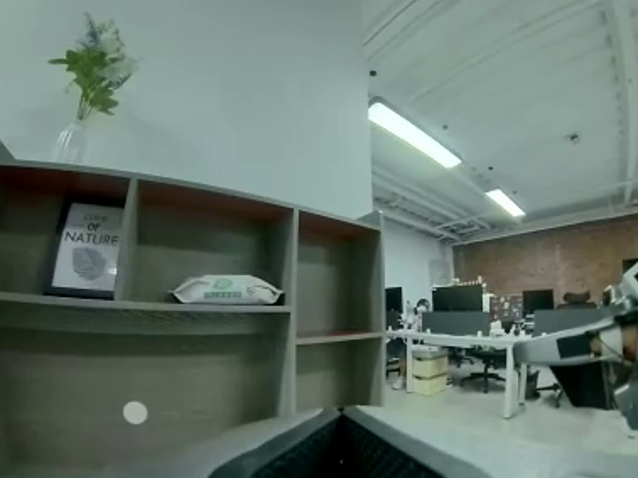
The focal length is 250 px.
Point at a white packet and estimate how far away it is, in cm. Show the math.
Position in the image: (227, 287)
Edge pixels: (174, 289), (279, 289)
Span in the image = 279 - 174 = 105 px
Actual span ≈ 19.9 cm
Depth = focal length × actual span / span in the image = 250 × 19.9 / 105 = 47.4 cm
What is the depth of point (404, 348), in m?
3.43
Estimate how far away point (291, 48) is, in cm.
73.0
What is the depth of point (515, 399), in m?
2.19
